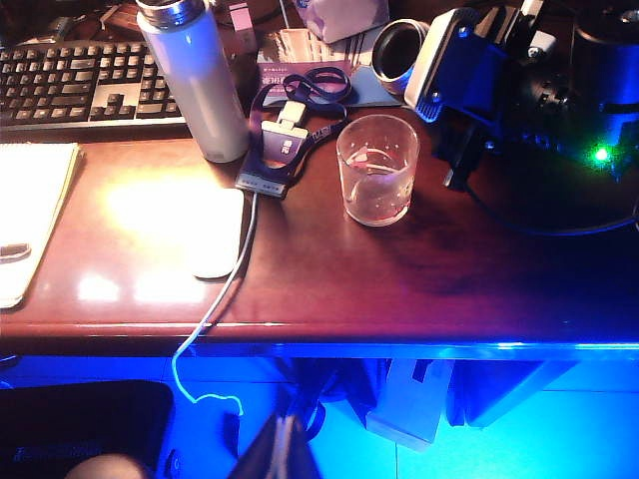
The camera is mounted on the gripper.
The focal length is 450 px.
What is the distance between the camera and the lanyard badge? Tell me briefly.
About 0.549m.
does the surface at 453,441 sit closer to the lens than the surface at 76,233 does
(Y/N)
N.
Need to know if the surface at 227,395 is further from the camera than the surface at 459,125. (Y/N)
Y.
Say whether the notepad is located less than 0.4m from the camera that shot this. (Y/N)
N.
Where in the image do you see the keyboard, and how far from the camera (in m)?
81,81, 0.605m
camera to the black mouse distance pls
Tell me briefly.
I'd need a view that shows the black mouse, and this one doesn't.
